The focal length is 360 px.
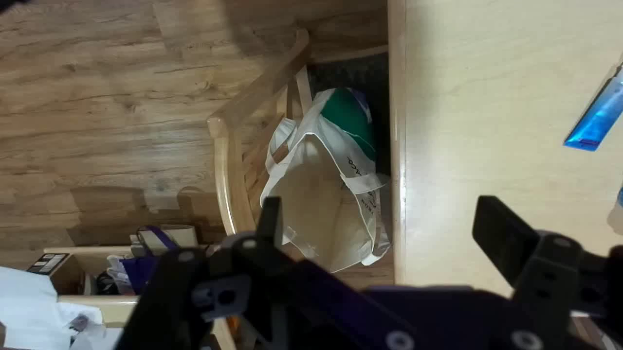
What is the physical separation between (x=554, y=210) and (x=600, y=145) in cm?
13.8

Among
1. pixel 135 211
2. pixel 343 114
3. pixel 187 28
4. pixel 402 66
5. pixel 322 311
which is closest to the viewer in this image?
pixel 322 311

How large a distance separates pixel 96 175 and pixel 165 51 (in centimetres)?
84.6

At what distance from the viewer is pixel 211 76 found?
157.4cm

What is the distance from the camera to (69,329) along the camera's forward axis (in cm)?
187.8

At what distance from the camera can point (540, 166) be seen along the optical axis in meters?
0.632

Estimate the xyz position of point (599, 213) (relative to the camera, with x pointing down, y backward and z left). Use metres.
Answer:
(0.069, -0.663, -0.531)

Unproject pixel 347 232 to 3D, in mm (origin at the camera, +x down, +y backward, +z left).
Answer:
(153, -958, -90)

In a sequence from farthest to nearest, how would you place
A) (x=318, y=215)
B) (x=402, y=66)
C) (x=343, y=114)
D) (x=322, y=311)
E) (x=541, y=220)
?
(x=318, y=215) → (x=343, y=114) → (x=541, y=220) → (x=402, y=66) → (x=322, y=311)

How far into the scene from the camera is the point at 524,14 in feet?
1.714

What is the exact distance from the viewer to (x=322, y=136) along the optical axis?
2.243ft

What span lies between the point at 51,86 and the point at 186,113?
2.159 ft

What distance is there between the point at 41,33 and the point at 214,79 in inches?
30.82

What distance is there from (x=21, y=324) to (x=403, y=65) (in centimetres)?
237.7

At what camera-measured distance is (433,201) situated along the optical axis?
0.690m

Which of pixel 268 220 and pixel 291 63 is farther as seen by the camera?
pixel 291 63

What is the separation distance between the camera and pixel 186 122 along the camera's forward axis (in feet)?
5.599

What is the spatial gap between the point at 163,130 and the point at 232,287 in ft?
5.885

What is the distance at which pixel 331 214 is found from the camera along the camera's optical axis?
1024 mm

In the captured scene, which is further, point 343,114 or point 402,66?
point 343,114

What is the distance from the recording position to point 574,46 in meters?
0.536

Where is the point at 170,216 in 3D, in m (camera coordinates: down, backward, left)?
(0.226, -2.000, 0.804)

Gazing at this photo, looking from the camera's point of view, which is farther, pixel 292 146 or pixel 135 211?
pixel 135 211
